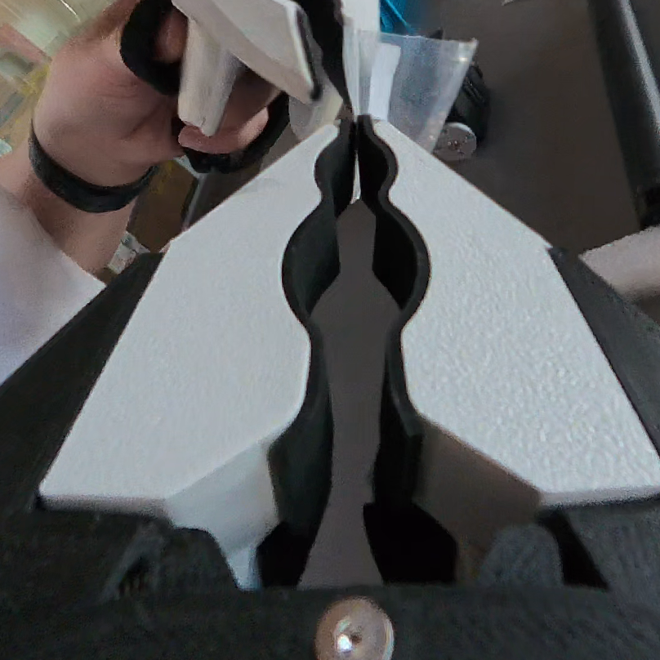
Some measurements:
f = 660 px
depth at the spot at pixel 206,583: 6.4cm
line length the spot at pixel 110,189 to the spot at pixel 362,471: 17.3cm
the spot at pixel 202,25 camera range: 17.1cm
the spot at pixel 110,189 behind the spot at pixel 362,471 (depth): 7.5cm
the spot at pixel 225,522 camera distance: 7.5cm
